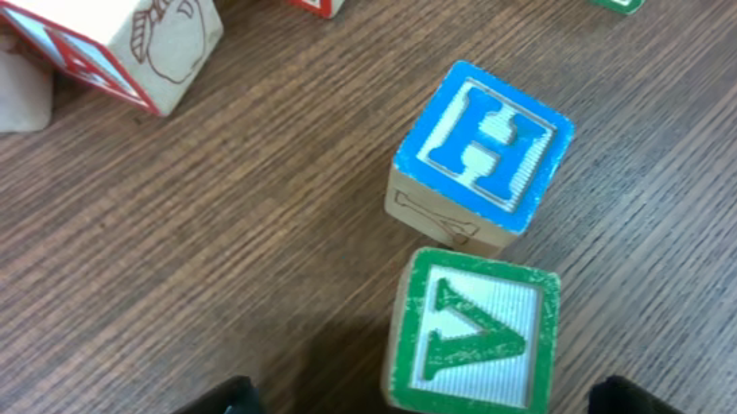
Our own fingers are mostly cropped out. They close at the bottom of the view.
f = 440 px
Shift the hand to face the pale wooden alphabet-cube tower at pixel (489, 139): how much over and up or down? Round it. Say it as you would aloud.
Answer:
right one centimetre / up five centimetres
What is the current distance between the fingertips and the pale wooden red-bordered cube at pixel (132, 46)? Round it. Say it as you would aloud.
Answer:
ten centimetres
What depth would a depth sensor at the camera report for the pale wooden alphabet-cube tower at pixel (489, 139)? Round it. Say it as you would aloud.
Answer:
nine centimetres
